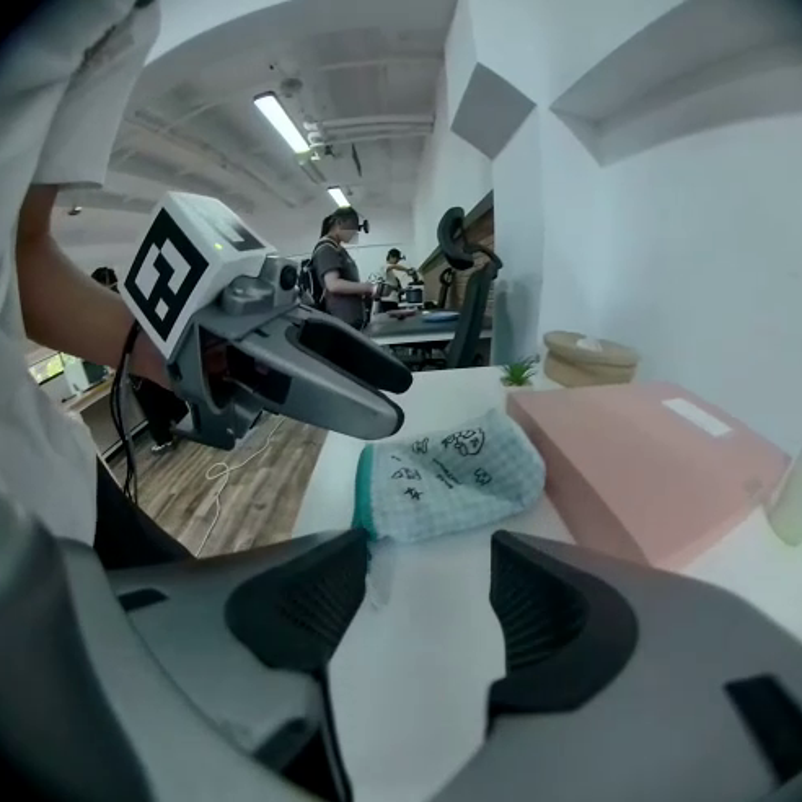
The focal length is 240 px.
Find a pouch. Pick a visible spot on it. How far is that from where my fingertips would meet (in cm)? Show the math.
Where the fingertips would meet: at (416, 529), depth ≈ 10.7 cm
Pouch: at (450, 475), depth ≈ 24.2 cm
Ahead = object depth - fingertip depth = 24.2 - 10.7 = 13.5 cm
Right of the fingertips ≈ 2.6 cm
Down from the fingertips ≈ 0.9 cm
Distance = √(ahead² + right² + down²) = √(13.5² + 2.6² + 0.9²) = 13.8 cm
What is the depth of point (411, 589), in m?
0.157
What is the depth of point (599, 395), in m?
0.289
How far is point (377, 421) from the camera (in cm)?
13.4
